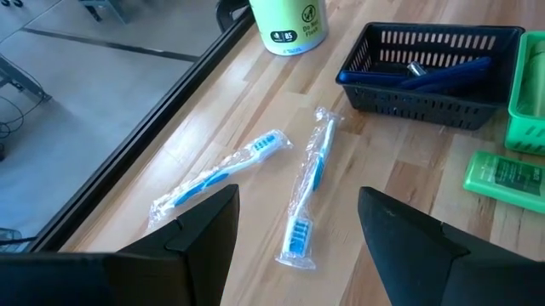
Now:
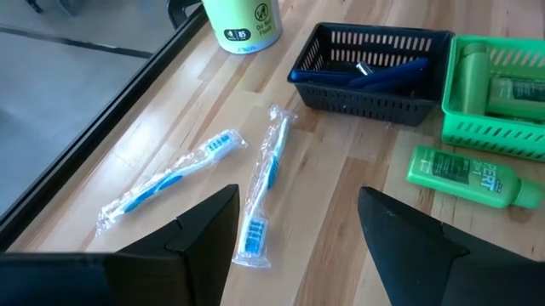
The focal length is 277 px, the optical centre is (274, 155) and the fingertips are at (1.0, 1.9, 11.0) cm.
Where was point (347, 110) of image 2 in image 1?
[397, 112]
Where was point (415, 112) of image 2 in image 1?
[474, 115]
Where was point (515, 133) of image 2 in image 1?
out of view
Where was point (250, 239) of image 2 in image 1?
[295, 239]
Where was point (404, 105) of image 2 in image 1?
[462, 108]
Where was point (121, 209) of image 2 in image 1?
[171, 203]
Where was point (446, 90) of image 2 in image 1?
[514, 91]
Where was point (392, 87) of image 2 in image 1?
[449, 88]
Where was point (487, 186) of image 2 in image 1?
out of view
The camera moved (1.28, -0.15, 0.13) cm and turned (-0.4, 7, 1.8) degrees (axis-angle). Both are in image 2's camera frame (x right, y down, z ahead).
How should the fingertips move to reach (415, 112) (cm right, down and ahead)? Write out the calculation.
Same point in image 1: (474, 115)
Lens distortion: small, but the point shifts too little to triangulate reliably
Estimated depth ≈ 27.7 cm
Right of the camera = (x - centre x) * depth / focal length = (415 - 274) * 27.7 / 277 = 14.1 cm
Down from the camera = (y - centre y) * depth / focal length = (112 - 155) * 27.7 / 277 = -4.3 cm
From the fingertips = (right, down, depth) - fingertips = (14.1, -4.3, 27.7) - (1.0, 1.9, 11.0) = (13.1, -6.2, 16.7) cm
If I closed now, would that point be between the fingertips? no
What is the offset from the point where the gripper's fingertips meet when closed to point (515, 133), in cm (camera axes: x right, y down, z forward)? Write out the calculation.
Same point in image 1: out of view, so can't triangulate
Estimated depth ≈ 23.3 cm
Right of the camera ≈ 20.6 cm
Down from the camera ≈ -1.9 cm
From the fingertips = (right, down, depth) - fingertips = (20.6, -1.9, 23.3) - (1.0, 1.9, 11.0) = (19.6, -3.8, 12.3) cm
If I closed now, would that point be between the fingertips? no
